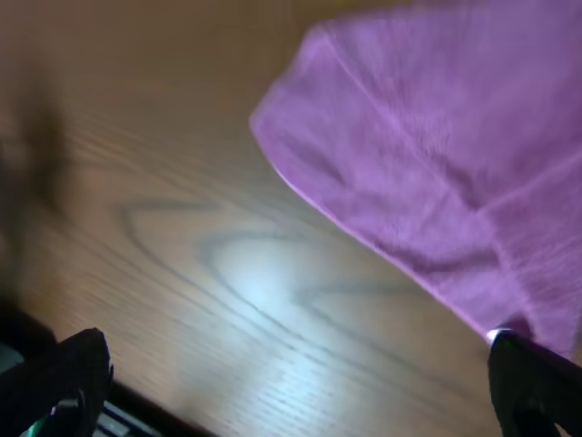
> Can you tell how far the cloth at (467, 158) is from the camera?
26.8 cm, roughly.
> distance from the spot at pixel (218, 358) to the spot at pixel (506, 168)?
Approximately 27.4 cm.
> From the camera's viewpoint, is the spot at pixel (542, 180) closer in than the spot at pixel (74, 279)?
yes
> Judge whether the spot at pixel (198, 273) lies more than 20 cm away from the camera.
yes
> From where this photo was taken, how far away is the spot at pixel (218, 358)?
The spot at pixel (218, 358) sits about 34.7 cm away.
